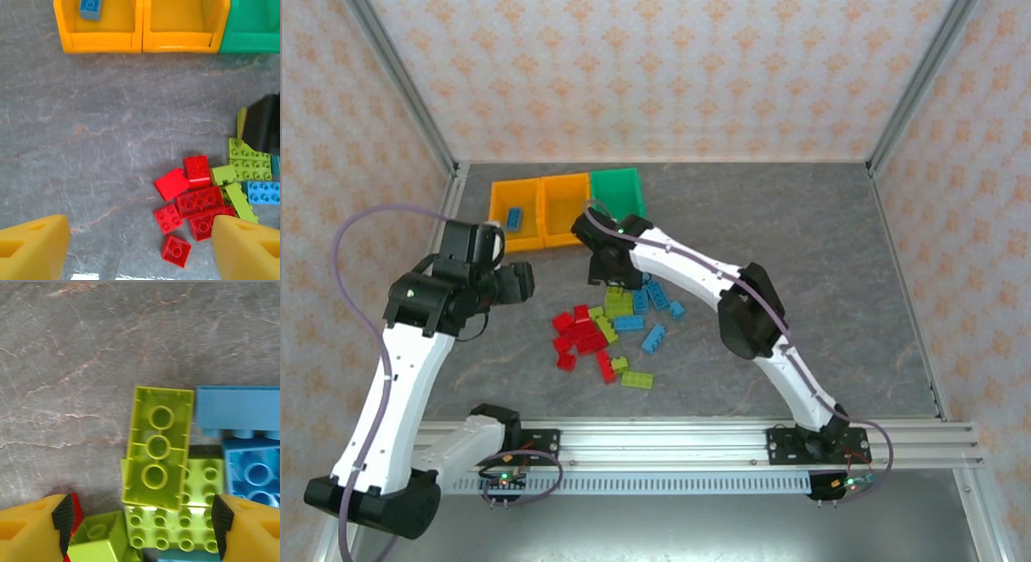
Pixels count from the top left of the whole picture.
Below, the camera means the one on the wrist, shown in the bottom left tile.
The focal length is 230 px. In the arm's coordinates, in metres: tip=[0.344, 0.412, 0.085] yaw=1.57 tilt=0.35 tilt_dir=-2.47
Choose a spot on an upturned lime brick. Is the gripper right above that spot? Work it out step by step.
Upturned lime brick: at (158, 446)
Where the gripper would land: (156, 470)
Gap right in the picture: about 0.000 m
Gap up in the picture: about 0.012 m
Picture right, in the arm's axes = (cos(yaw), sin(yaw)) = (cos(1.57), sin(1.57)) = (0.001, 1.000)
Picture up, in the arm's axes = (-sin(yaw), cos(yaw)) = (-1.000, 0.001)
Move = gap right * picture right + gap up * picture up = 0.000 * (0.001, 1.000) + 0.012 * (-1.000, 0.001) = (-0.012, 0.000) m
New position = tip + move = (0.344, 0.412) + (-0.012, 0.000) = (0.332, 0.412) m
Distance to move = sqrt((-0.012)^2 + 0.000^2) = 0.012 m
Lined up (within 0.02 m)? 0.012 < 0.02, so yes
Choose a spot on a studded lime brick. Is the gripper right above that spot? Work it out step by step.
Studded lime brick: at (187, 529)
Where the gripper would land: (156, 470)
Gap right in the picture: about 0.017 m
Gap up in the picture: about -0.047 m
Picture right, in the arm's axes = (cos(yaw), sin(yaw)) = (cos(1.57), sin(1.57)) = (0.001, 1.000)
Picture up, in the arm's axes = (-sin(yaw), cos(yaw)) = (-1.000, 0.001)
Move = gap right * picture right + gap up * picture up = 0.017 * (0.001, 1.000) + (-0.047) * (-1.000, 0.001) = (0.047, 0.017) m
New position = tip + move = (0.344, 0.412) + (0.047, 0.017) = (0.391, 0.429) m
Distance to move = sqrt(0.047^2 + 0.017^2) = 0.050 m
Lined up (within 0.02 m)? 0.050 >= 0.02, so no
